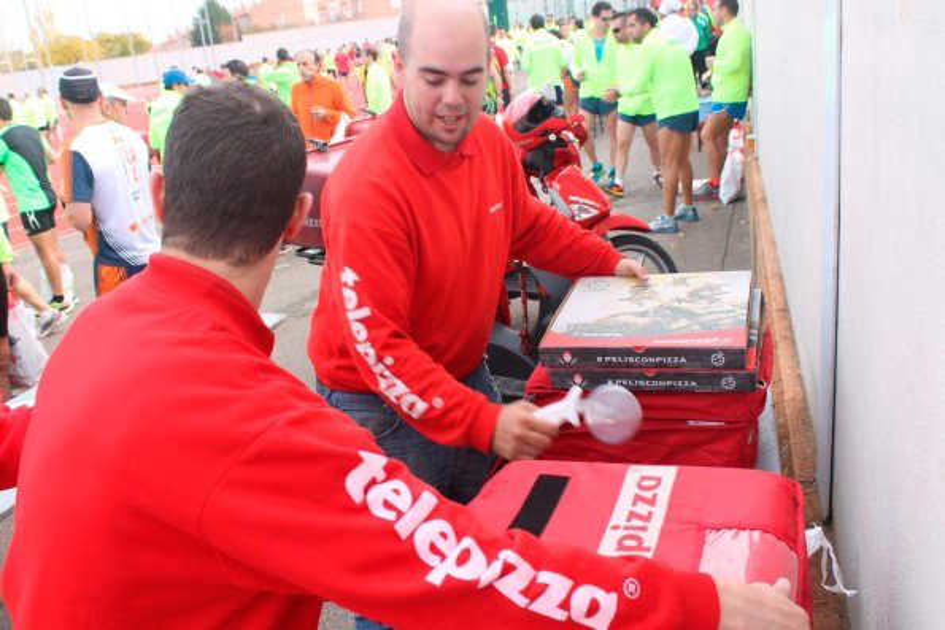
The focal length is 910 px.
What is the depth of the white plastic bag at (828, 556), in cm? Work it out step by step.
Edges: (810, 526), (849, 598)
True size ~ 18.6 cm
Apparent size = sqrt((849 - 810)**2 + (598 - 526)**2) = 82 px
Depth = focal length * true size / apparent size = 910 * 18.6 / 82 = 206.4 cm
